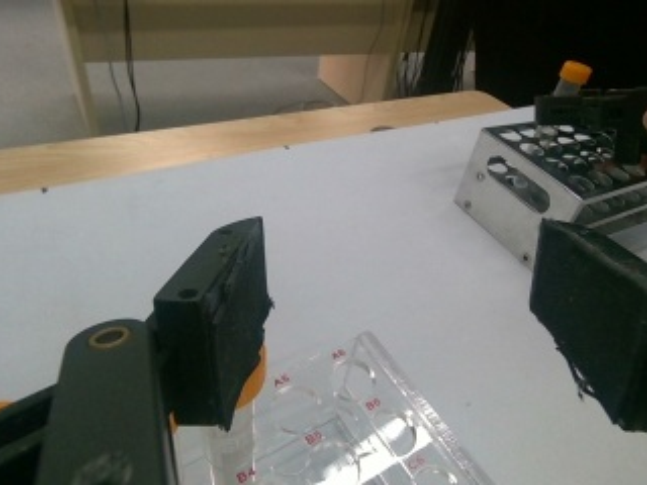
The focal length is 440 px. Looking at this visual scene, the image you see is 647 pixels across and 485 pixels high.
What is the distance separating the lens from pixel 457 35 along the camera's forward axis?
141.9 cm

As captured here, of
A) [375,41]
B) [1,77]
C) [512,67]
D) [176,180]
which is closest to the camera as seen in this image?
[176,180]

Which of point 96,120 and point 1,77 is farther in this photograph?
point 1,77

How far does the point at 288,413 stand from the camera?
0.501 ft

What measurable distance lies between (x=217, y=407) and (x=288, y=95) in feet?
7.263

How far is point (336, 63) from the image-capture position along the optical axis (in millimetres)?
2129

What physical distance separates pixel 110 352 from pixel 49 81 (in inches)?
91.68

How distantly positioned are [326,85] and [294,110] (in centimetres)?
36.3

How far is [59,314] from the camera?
0.255 meters

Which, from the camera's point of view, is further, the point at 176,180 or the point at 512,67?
the point at 512,67

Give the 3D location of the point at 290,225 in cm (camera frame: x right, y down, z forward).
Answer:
(-2.5, -1.3, 34.0)

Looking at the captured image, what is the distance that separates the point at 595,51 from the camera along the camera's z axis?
1.039m

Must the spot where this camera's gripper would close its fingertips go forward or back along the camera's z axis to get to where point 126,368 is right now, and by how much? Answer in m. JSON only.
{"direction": "back", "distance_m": 0.049}

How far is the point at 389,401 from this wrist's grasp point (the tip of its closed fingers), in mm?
69

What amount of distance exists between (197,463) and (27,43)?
2741mm

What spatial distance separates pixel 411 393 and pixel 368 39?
1.719m

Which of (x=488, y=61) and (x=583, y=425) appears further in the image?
(x=488, y=61)

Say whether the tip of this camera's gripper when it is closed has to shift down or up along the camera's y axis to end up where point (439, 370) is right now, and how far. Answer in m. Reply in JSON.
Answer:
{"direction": "down", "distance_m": 0.068}

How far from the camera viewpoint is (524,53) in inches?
49.36

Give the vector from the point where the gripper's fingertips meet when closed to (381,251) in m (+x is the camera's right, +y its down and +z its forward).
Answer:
(0.026, -0.001, 0.217)

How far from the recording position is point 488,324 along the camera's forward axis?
0.938 ft

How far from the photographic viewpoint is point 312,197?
371 millimetres

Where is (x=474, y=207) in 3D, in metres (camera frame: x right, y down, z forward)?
(0.130, -0.030, 0.370)

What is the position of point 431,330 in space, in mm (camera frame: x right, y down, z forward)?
(69, 56, 277)

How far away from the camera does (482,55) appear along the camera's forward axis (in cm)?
142.5

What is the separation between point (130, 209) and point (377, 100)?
168.0 cm

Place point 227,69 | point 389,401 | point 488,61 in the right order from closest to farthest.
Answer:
1. point 389,401
2. point 488,61
3. point 227,69
